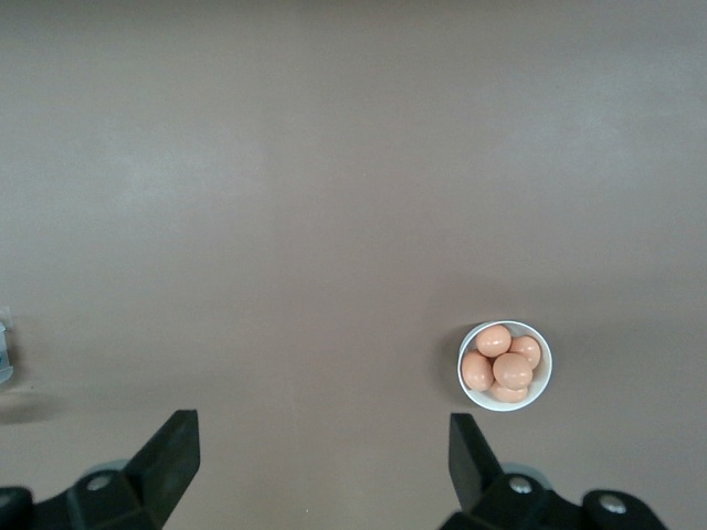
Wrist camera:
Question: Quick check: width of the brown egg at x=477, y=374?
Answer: 3.7 centimetres

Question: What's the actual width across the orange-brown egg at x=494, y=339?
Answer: 4.6 centimetres

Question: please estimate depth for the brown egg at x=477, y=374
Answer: 52.8 centimetres

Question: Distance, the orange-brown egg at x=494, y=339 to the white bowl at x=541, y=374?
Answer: 8.3 centimetres

